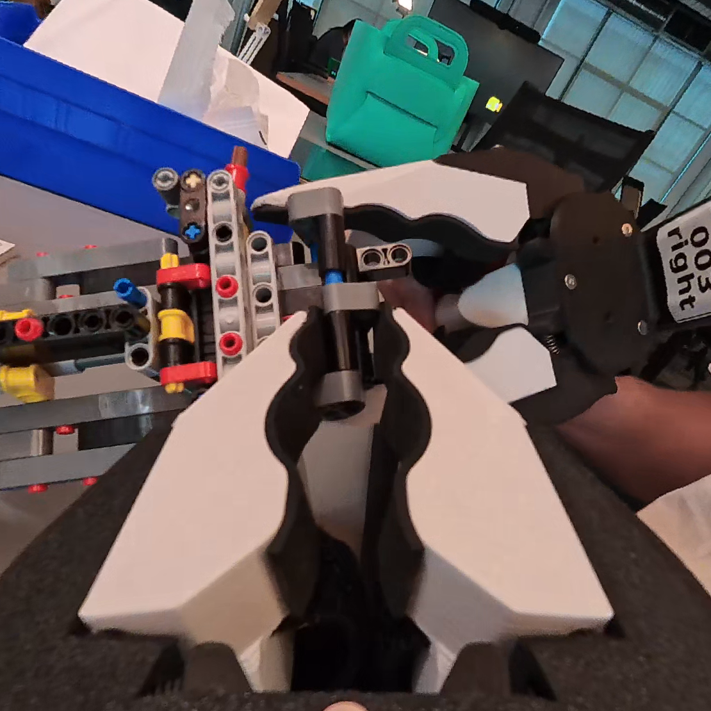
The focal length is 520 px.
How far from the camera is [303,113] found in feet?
1.973

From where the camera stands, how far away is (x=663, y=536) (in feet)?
0.901

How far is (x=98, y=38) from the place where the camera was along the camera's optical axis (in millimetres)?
521

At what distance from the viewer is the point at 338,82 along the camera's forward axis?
4.365ft

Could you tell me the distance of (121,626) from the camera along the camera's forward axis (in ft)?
0.203

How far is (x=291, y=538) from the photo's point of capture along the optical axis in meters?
0.072

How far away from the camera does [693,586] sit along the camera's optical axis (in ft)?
0.221

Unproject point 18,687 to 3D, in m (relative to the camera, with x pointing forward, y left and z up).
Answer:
(0.055, 0.037, -0.037)

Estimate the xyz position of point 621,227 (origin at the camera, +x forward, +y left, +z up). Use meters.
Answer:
(0.211, -0.107, 0.051)

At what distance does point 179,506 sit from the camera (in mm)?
78

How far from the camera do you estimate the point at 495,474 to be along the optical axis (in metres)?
0.085
